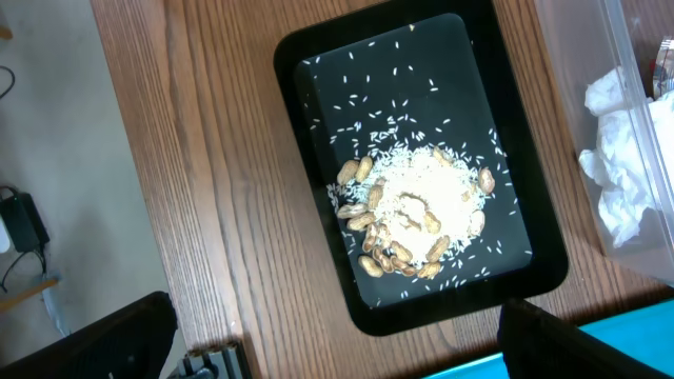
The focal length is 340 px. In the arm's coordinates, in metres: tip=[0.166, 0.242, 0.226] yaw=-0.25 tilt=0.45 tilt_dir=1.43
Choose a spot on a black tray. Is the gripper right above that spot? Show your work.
Black tray: pixel (453, 48)
Spot straight below the gripper: (349, 223)
Gap right in the picture ≈ 0.095 m
Gap up in the picture ≈ 0.164 m
Picture right, in the arm's axes = (cos(yaw), sin(yaw)) = (cos(-0.25), sin(-0.25)) = (0.969, -0.247)
Picture up, in the arm's axes = (-sin(yaw), cos(yaw)) = (0.247, 0.969)
Move = gap right × picture right + gap up × picture up = 0.095 × (0.969, -0.247) + 0.164 × (0.247, 0.969) = (0.133, 0.135) m
Goal = tip + move = (0.166, 0.242) + (0.133, 0.135) = (0.299, 0.377) m
Distance to move = √(0.133² + 0.135²) = 0.190 m
Lined up (within 0.02 m)? 0.190 ≥ 0.02, so no
